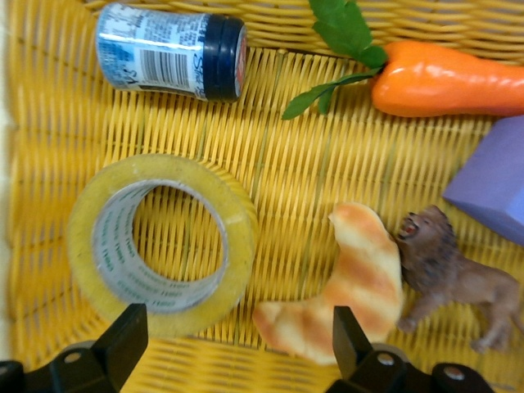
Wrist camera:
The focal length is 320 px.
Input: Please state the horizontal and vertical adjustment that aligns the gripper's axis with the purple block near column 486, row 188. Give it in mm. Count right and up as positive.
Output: (137, 63)
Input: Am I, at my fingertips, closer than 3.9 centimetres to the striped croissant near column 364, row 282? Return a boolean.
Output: False
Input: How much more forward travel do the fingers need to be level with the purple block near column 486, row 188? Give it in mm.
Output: 20
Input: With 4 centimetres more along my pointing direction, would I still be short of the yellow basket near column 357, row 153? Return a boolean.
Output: True
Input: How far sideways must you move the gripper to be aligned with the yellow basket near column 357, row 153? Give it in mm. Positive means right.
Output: 76
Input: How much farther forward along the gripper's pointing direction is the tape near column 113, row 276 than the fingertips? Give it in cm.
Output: 3.7
